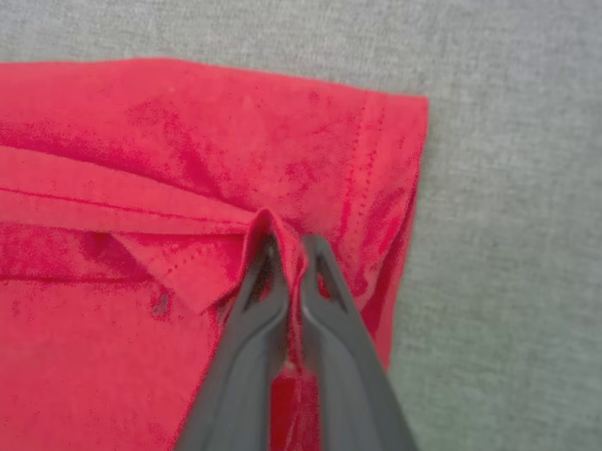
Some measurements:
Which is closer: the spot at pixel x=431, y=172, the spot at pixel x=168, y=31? The spot at pixel x=431, y=172
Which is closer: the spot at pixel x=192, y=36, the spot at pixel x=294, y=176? The spot at pixel x=294, y=176
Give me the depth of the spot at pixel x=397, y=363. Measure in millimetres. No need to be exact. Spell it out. One hundred twenty-four millimetres
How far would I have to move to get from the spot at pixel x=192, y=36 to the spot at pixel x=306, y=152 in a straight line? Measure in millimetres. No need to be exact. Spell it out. Sixty-five millimetres
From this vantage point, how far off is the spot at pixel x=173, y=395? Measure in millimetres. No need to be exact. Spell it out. One hundred thirty-two millimetres
